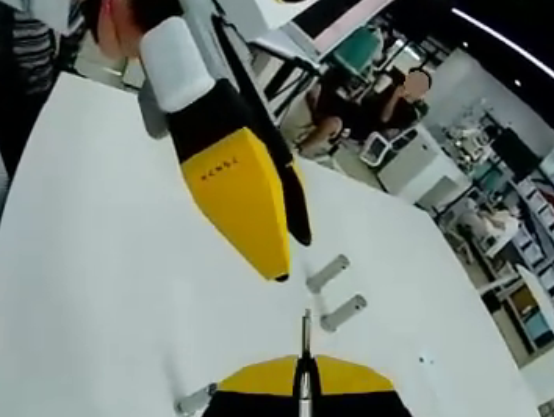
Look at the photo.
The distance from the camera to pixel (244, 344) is 322 mm.
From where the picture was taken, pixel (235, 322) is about 335 mm away.
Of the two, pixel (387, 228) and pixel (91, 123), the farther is pixel (387, 228).
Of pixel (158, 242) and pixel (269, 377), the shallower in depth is pixel (269, 377).
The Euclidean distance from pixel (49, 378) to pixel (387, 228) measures 746 mm.
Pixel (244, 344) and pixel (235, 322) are 26 mm apart.
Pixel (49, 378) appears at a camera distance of 182 mm.
